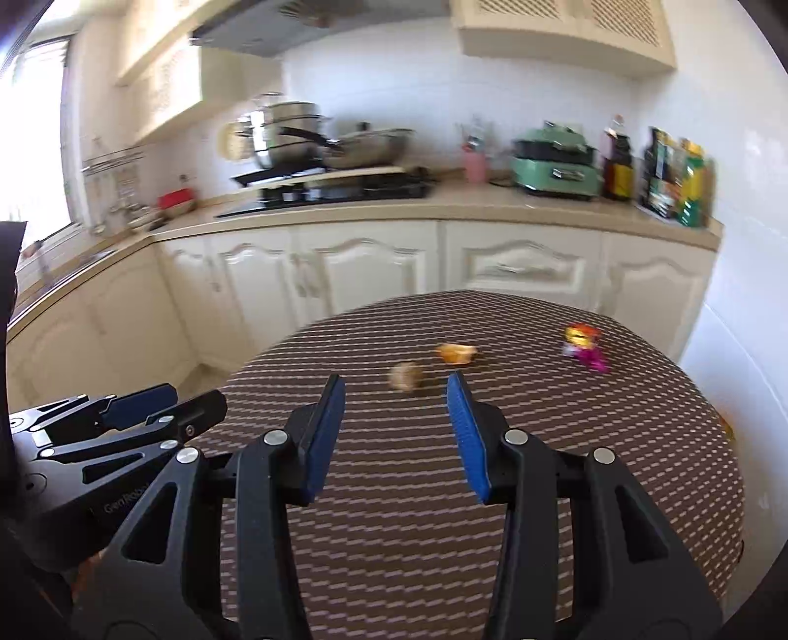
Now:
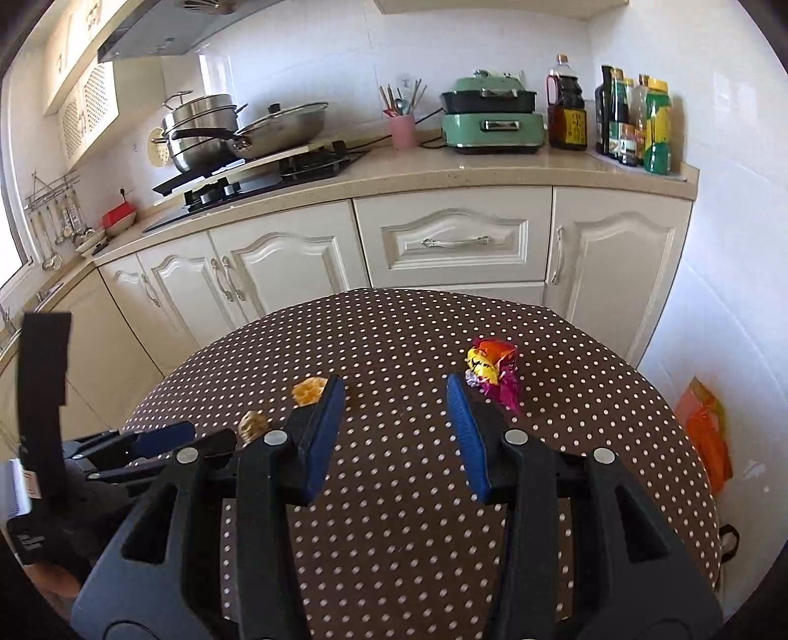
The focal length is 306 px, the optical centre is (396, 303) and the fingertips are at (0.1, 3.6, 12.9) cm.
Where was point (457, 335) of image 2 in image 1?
[535, 336]
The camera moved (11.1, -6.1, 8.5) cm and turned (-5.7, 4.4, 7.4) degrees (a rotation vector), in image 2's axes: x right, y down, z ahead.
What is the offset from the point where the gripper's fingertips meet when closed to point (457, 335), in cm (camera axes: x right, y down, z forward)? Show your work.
Same point in image 1: (535, 336)
Lens distortion: too large to triangulate
Depth ~ 28.5 cm
Right of the camera = (x - centre x) * depth / focal length = (457 - 396) * 28.5 / 306 = 5.7 cm
Down from the camera = (y - centre y) * depth / focal length = (335 - 303) * 28.5 / 306 = 3.0 cm
From the fingertips = (right, down, depth) - fingertips = (5.7, 3.0, 28.5) - (0.1, 3.6, 12.9) = (5.6, -0.6, 15.6) cm
If I closed now, would that point be between the fingertips? no
